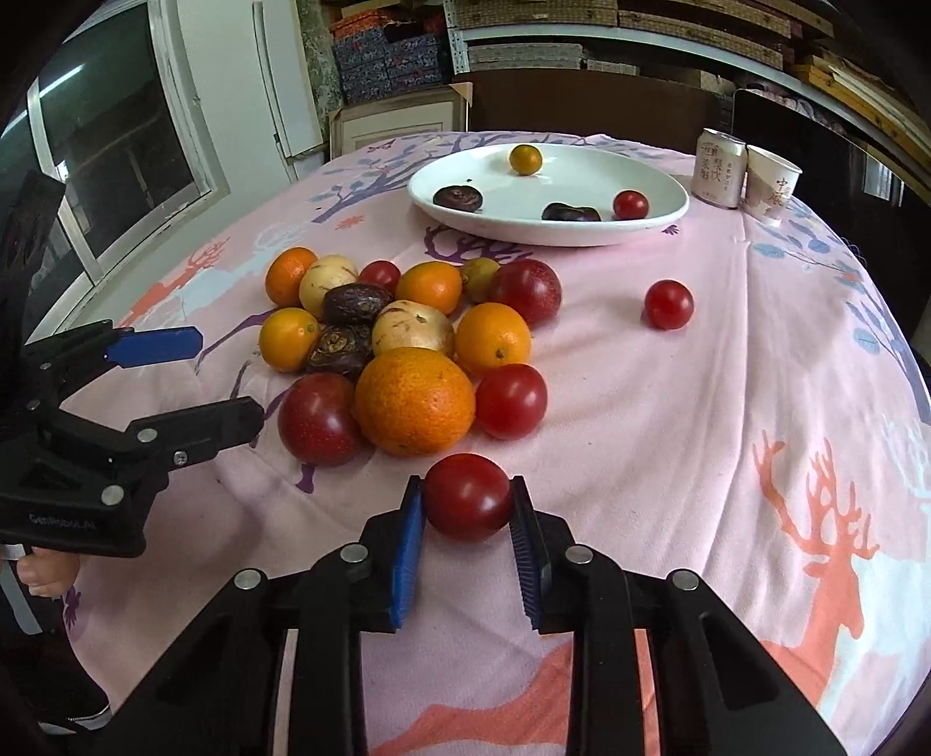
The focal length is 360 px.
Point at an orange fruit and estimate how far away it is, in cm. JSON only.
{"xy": [415, 400], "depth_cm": 12.1}
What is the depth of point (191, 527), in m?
0.134
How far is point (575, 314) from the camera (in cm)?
19.5
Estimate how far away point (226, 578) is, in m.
0.117
